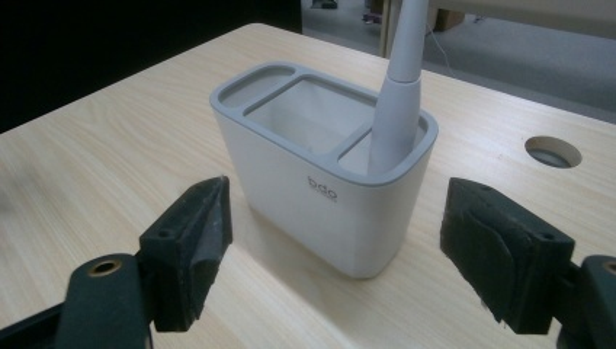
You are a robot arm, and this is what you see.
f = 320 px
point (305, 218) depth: 22.1 centimetres
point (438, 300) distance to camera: 22.6 centimetres
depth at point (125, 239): 27.9 centimetres
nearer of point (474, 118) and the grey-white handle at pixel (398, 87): the grey-white handle at pixel (398, 87)
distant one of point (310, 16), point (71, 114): point (310, 16)
